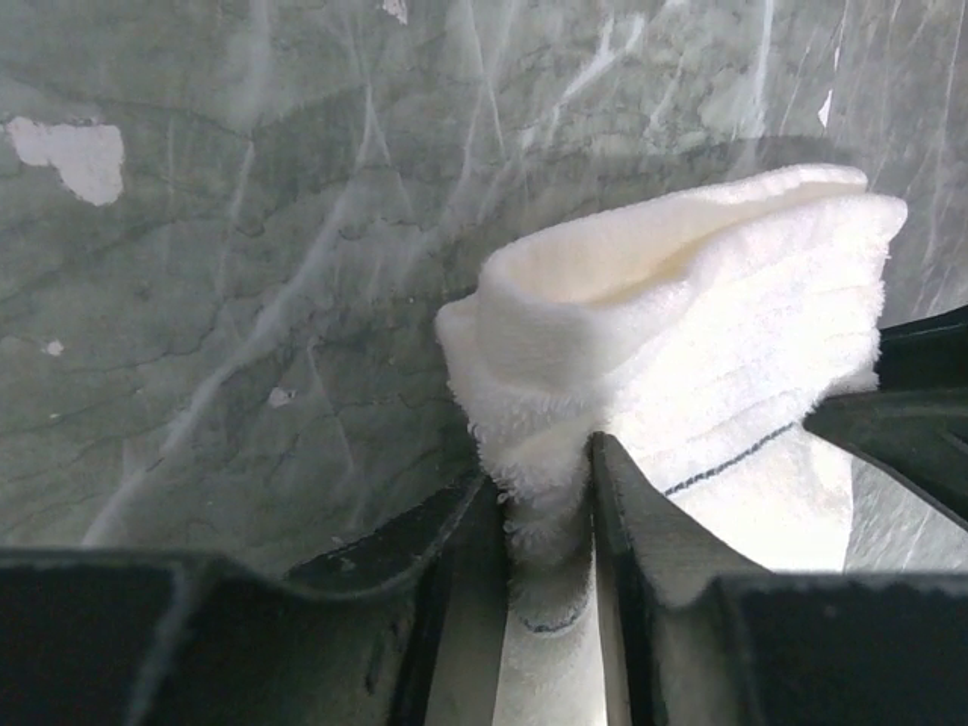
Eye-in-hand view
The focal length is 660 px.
**Left/right offset of the towel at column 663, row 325 with respect to the end effector?**
For the towel: 25 mm right.

**How far away from the viewer does the towel sit?**
It's 148 mm away.

